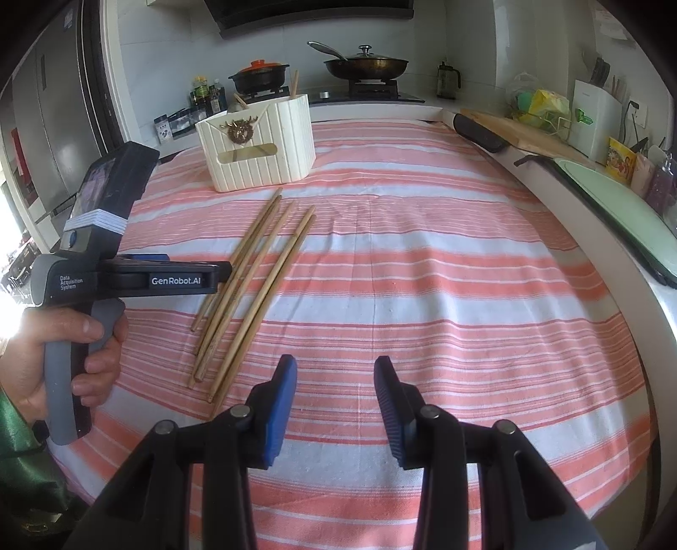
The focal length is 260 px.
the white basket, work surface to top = 0.116m
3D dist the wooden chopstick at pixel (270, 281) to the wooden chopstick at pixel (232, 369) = 0.084m
